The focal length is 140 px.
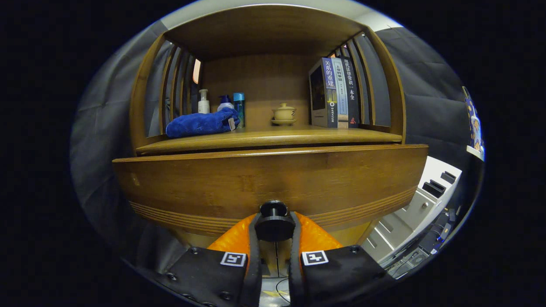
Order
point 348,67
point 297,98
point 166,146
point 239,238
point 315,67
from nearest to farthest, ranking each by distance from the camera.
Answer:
point 239,238 < point 166,146 < point 348,67 < point 315,67 < point 297,98

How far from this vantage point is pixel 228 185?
142 mm

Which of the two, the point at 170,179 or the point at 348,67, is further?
the point at 348,67

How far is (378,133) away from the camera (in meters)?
0.238

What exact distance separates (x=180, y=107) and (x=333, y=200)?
47.4 centimetres

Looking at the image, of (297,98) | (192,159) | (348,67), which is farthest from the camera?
(297,98)

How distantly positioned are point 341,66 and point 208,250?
0.493 meters

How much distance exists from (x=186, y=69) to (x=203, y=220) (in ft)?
1.657

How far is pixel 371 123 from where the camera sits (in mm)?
301

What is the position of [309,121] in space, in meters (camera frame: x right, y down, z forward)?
(0.144, -0.147, 0.549)

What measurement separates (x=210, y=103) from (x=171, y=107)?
0.721 ft

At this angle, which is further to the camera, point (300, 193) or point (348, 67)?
point (348, 67)

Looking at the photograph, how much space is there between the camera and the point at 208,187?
0.468ft

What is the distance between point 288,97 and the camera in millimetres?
518

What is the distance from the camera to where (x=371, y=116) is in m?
0.293

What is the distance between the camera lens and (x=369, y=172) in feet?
0.474

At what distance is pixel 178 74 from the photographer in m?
0.303

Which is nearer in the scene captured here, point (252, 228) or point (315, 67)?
point (252, 228)

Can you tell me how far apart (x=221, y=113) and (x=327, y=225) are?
34.5 cm

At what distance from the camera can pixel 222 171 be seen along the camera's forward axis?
0.138 m

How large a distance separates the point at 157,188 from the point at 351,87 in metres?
0.500

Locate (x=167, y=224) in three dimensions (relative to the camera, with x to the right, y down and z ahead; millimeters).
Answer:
(-166, 123, 149)

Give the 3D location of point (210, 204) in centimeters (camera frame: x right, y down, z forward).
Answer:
(-7.5, 6.9, 14.8)
